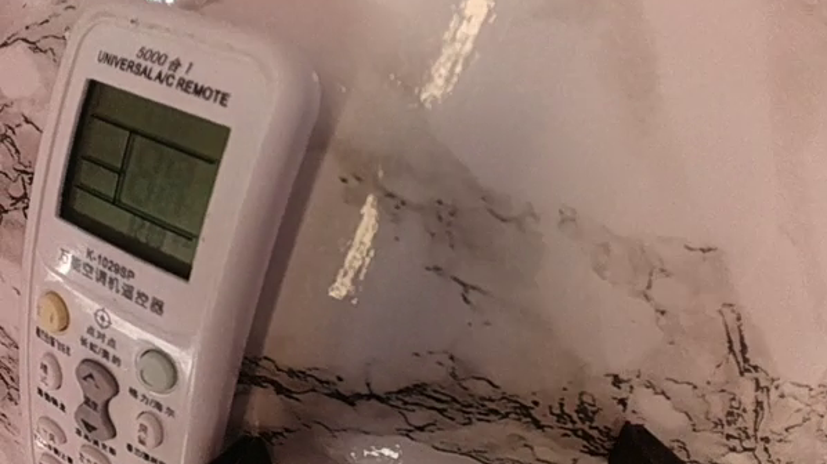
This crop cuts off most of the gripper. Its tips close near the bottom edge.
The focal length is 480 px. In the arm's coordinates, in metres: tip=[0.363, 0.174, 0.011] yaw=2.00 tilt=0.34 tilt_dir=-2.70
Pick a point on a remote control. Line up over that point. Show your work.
Remote control: at (183, 113)
Where the gripper would land: (441, 455)
Gap right in the picture ≈ -0.039 m
Gap up in the picture ≈ 0.071 m
Picture right, in the arm's axes = (cos(yaw), sin(yaw)) = (cos(2.00), sin(2.00)) = (-0.416, 0.909)
Picture up, in the arm's axes = (-sin(yaw), cos(yaw)) = (-0.909, -0.416)
Move = gap right × picture right + gap up × picture up = -0.039 × (-0.416, 0.909) + 0.071 × (-0.909, -0.416) = (-0.048, -0.065) m
New position = tip + move = (0.363, 0.174) + (-0.048, -0.065) = (0.315, 0.109) m
Distance to move = √((-0.048)² + (-0.065)²) = 0.081 m
Lined up already (within 0.02 m)? 0.081 ≥ 0.02, so no
